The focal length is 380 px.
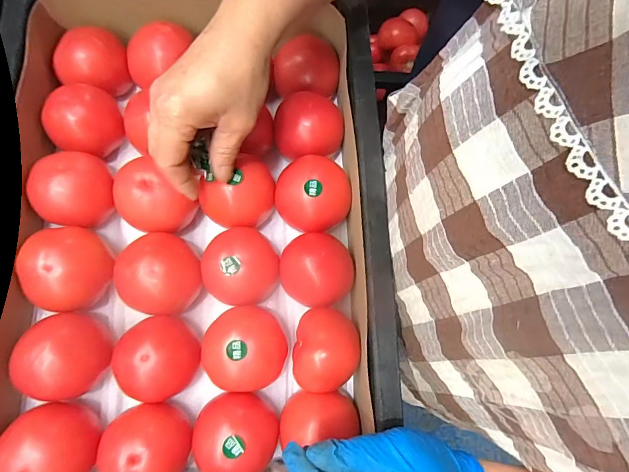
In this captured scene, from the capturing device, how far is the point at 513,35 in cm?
17.3

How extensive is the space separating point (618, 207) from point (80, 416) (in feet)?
1.25

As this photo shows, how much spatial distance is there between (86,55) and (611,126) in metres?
0.43

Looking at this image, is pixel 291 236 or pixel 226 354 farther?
pixel 291 236

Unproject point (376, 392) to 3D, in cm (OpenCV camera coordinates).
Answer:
(4.8, 12.0, 29.4)

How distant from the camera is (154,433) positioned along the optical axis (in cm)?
30.3

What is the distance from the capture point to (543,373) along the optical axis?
19.5 cm

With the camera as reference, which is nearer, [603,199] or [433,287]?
[603,199]

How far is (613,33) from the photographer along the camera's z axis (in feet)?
0.47

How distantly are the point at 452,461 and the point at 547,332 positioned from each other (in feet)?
0.42

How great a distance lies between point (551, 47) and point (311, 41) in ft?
0.94

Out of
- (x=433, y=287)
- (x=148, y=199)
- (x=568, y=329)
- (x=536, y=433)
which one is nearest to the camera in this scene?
(x=568, y=329)

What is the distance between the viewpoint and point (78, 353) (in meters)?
0.30

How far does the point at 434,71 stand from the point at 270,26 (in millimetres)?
120

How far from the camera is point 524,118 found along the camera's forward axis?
0.572ft

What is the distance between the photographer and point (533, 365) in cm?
19.8

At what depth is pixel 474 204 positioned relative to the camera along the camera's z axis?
0.673ft

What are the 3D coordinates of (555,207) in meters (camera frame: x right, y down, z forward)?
(0.108, -0.013, 0.172)

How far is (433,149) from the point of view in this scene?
226 mm

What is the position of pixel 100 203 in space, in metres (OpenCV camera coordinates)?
(-0.196, -0.029, 0.350)

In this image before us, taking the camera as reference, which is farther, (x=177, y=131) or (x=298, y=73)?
(x=298, y=73)

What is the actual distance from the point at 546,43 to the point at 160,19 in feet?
1.23

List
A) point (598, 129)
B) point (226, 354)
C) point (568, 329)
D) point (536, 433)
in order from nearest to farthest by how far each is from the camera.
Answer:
1. point (598, 129)
2. point (568, 329)
3. point (536, 433)
4. point (226, 354)
